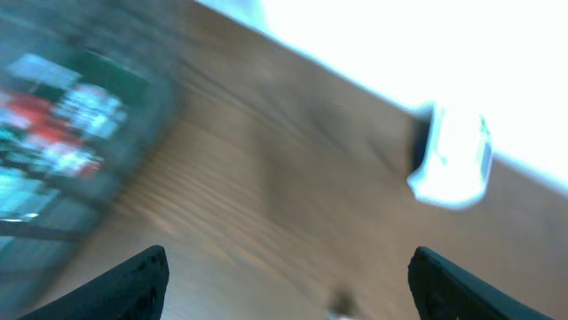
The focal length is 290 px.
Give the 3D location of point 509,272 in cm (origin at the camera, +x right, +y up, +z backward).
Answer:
(34.5, -17.3, -44.0)

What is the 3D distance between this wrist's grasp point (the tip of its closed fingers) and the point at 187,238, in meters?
0.295

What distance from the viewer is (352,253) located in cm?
39.6

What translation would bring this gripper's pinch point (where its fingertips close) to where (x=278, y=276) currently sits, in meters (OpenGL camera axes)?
(-0.009, -0.113, -0.270)

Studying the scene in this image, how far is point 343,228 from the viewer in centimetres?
40.6

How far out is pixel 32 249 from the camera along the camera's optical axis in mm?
286

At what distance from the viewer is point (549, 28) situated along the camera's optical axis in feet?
1.071

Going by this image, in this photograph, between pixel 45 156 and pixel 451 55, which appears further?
pixel 451 55

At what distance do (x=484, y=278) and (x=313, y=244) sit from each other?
27.0 cm

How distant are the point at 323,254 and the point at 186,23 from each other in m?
0.417

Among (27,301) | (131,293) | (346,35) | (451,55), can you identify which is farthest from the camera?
(346,35)

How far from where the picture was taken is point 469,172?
1.338ft

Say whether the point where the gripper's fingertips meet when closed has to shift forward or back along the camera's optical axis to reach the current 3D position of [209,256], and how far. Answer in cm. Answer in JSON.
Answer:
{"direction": "forward", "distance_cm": 26.0}

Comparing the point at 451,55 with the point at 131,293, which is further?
the point at 451,55

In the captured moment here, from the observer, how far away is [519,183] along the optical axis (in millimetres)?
507

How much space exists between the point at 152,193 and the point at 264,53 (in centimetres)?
28.2

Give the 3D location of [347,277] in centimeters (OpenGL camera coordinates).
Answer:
(8.1, -15.6, -38.3)

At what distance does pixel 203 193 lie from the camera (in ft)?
1.246

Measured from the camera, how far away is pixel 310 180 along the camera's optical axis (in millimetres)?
420

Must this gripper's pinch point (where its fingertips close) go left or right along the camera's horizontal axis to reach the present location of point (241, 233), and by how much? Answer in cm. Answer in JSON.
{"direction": "left", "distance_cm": 5.7}

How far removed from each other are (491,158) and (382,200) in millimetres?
242

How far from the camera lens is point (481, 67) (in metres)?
0.394

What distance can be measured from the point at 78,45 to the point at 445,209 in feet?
1.874

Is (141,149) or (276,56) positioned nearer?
(141,149)

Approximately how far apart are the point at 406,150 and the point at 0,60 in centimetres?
56.9

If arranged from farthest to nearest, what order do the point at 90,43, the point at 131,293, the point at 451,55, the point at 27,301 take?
the point at 451,55 → the point at 90,43 → the point at 27,301 → the point at 131,293

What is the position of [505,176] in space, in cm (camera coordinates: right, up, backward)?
(38.8, -2.9, -50.5)
